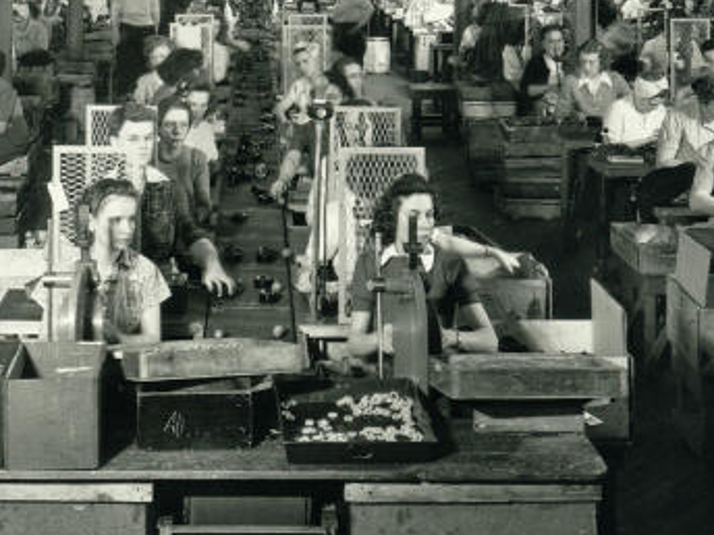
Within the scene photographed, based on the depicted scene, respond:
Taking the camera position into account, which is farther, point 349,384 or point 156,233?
point 156,233

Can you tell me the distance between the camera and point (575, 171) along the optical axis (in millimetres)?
10145

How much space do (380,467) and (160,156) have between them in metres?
3.64

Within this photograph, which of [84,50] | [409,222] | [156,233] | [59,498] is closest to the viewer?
[59,498]

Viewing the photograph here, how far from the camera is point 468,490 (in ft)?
12.9

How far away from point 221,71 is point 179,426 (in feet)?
32.1

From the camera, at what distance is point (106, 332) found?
4720mm

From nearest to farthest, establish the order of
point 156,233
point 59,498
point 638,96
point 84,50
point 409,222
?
point 59,498 → point 409,222 → point 156,233 → point 638,96 → point 84,50

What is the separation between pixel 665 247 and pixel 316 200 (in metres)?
2.09

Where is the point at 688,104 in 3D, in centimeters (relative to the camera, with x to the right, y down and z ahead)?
(187, -93, 918)

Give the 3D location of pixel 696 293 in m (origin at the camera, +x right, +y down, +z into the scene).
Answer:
(1.32, 0.10, 6.38)

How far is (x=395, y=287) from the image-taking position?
4.41 metres

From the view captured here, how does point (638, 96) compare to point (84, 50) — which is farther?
point (84, 50)

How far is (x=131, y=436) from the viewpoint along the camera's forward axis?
13.4 ft

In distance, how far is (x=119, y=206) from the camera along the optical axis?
4.91 metres

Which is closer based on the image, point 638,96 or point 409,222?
point 409,222

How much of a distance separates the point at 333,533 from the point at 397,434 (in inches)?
11.5

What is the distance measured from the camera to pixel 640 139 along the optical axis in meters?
9.62

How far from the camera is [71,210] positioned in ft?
21.4

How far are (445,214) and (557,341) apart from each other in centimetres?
567

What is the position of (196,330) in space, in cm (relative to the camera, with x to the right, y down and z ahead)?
(-52, 20, 519)

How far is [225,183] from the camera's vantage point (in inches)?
342

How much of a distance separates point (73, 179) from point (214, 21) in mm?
8806
